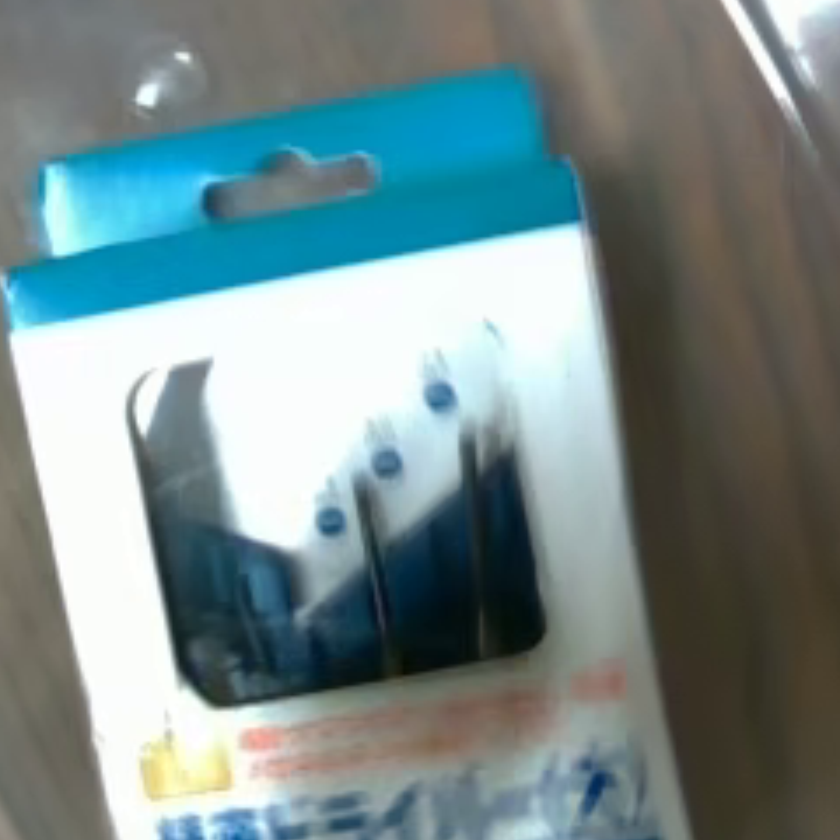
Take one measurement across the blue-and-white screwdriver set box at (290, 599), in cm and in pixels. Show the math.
True size ≈ 7.3 cm
Endpoints: (74, 638), (633, 539)
Size in pixels = √((633 − 74)² + (638 − 539)²) = 568 px
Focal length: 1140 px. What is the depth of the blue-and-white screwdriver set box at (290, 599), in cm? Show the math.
Depth = focal length × true size ÷ size in pixels = 1140 × 7.3 ÷ 568 = 14.7 cm
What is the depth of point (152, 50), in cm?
17.1
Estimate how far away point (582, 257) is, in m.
0.146
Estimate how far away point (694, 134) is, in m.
0.175
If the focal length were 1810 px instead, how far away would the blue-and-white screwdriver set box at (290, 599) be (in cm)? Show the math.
Depth = focal length × true size ÷ size in pixels = 1810 × 7.3 ÷ 568 = 23.3 cm
